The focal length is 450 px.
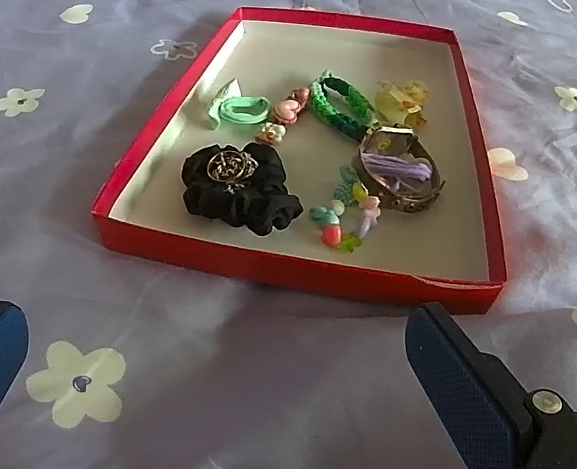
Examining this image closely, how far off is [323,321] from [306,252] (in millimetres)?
46

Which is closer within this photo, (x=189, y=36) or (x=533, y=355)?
(x=533, y=355)

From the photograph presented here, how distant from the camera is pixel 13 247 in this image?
0.22 m

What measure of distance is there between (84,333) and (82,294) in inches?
0.96

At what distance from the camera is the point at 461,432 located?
8.6 centimetres

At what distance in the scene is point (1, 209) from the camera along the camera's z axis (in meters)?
0.24

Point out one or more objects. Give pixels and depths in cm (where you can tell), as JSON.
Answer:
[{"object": "green braided band", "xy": [340, 103]}, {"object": "colourful bead bracelet", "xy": [345, 215]}, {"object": "mint hair tie", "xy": [234, 111]}, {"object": "black scrunchie", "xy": [239, 196], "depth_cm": 22.8}, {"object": "brown watch", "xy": [398, 164], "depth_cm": 26.0}, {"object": "red tray", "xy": [297, 273], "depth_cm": 21.1}]

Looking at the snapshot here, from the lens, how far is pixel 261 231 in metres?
0.23

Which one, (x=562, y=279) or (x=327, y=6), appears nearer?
(x=562, y=279)

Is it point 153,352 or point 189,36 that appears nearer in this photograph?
point 153,352

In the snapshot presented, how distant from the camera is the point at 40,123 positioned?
294mm

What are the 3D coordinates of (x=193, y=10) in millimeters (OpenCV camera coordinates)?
(-94, -231, 418)

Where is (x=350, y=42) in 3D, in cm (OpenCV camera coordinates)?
(6.4, -18.0, 40.0)

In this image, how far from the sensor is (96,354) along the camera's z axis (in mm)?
183

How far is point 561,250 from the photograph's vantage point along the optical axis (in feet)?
0.76

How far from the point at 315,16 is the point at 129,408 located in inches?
14.55

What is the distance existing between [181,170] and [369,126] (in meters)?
0.13

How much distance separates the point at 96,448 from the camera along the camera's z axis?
15.3 centimetres
